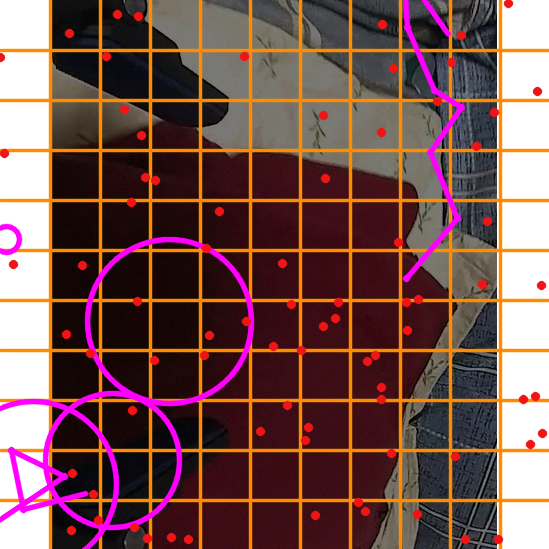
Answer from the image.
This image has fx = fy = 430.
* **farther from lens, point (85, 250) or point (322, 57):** point (322, 57)
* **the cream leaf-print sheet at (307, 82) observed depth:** 21.9 cm
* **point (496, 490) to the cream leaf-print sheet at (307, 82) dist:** 32.0 cm
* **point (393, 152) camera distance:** 26.5 cm
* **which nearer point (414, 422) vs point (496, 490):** point (496, 490)
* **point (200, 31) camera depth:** 17.8 cm
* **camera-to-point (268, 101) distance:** 20.0 cm
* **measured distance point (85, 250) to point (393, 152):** 20.5 cm
